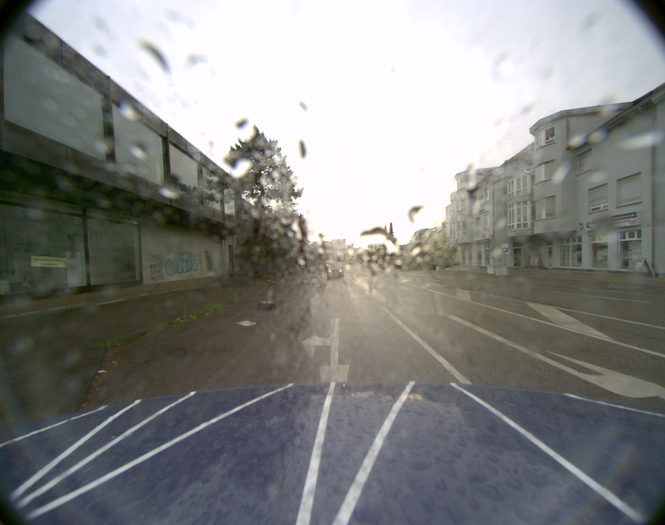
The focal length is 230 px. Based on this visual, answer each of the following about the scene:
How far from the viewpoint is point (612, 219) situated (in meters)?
14.7

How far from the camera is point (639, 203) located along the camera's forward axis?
13377 millimetres

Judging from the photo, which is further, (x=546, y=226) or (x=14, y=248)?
(x=546, y=226)

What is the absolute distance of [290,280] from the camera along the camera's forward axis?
21316 mm

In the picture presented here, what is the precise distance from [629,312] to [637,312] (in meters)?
0.14

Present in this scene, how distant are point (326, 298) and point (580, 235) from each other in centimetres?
1999

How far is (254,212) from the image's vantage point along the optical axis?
23659 mm

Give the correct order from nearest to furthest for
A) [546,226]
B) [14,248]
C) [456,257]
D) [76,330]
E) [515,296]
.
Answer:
[76,330] < [14,248] < [515,296] < [546,226] < [456,257]

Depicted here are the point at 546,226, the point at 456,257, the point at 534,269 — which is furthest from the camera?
the point at 456,257

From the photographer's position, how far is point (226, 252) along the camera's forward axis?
1747 centimetres

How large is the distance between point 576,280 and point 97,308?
2290 cm

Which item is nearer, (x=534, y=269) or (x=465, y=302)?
(x=465, y=302)

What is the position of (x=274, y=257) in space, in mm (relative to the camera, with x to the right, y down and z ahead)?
(-6256, -821, 24804)

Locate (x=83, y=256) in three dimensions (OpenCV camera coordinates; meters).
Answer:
(-8.27, -0.27, 7.72)

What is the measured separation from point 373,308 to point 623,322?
617cm

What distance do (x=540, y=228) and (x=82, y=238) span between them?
2767 centimetres

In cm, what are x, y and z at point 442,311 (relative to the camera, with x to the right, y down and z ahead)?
(339, 146, 730)

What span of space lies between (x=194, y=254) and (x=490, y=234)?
89.1 feet

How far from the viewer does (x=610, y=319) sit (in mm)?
5843

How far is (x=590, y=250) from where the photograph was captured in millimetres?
16643

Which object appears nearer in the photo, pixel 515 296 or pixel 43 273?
pixel 43 273

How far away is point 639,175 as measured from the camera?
13272 millimetres

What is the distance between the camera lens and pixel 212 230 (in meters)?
14.1
